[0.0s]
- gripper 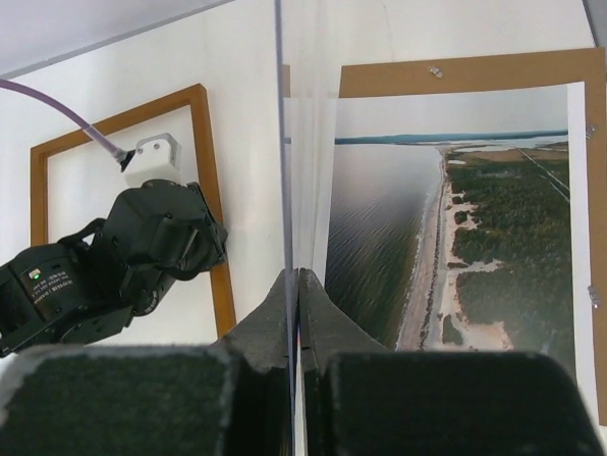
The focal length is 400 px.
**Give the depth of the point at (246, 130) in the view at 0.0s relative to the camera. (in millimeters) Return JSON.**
{"result_mm": 569}

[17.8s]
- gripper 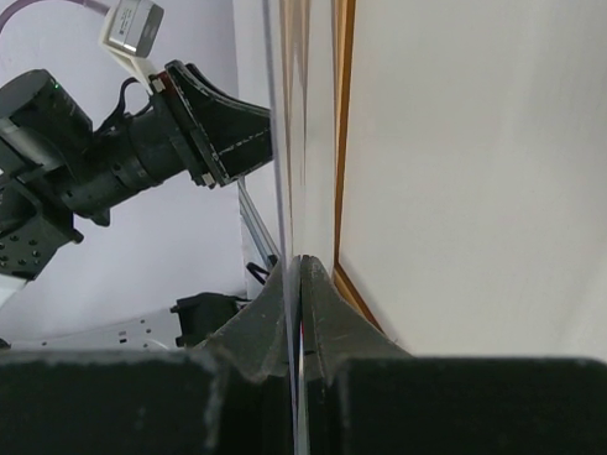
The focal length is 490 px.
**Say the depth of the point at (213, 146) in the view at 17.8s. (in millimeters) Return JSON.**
{"result_mm": 367}

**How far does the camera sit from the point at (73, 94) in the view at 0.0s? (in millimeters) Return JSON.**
{"result_mm": 691}

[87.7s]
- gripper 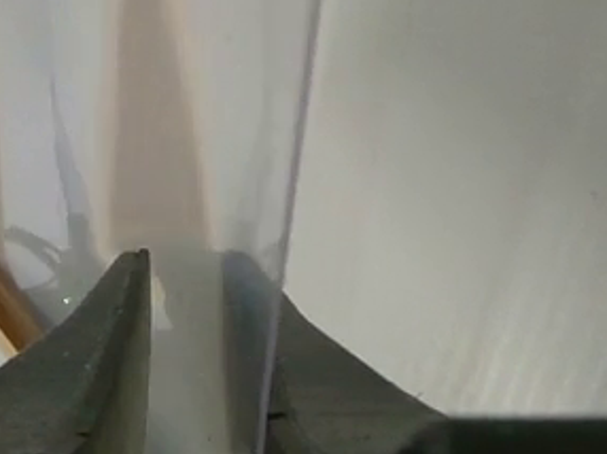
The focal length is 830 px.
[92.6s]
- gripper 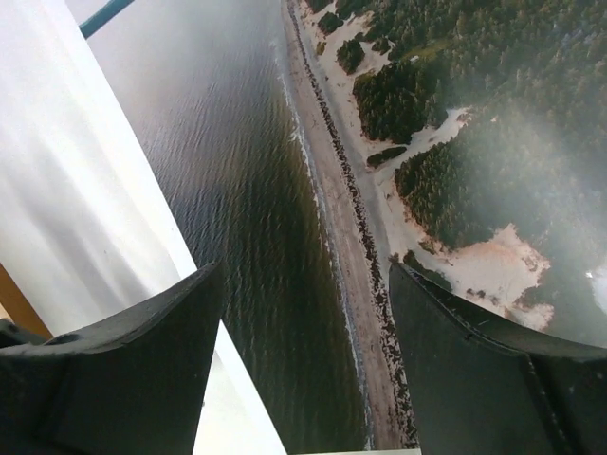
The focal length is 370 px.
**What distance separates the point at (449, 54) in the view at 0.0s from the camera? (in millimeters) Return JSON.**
{"result_mm": 501}

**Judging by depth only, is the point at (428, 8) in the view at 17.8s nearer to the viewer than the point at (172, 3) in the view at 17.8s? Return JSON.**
{"result": true}

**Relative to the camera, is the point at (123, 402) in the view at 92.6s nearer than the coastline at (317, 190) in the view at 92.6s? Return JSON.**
{"result": true}

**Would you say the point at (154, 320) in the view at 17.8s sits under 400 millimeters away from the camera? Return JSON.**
{"result": false}

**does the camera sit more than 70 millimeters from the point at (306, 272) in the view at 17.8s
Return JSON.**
{"result": true}

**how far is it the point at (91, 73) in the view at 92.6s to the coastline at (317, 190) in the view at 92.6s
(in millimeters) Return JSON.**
{"result_mm": 186}

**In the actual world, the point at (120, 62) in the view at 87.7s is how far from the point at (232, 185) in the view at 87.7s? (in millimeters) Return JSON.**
{"result_mm": 66}

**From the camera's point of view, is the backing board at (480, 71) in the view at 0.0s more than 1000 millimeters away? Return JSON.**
{"result": false}

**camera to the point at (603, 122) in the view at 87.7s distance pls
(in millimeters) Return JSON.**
{"result_mm": 152}

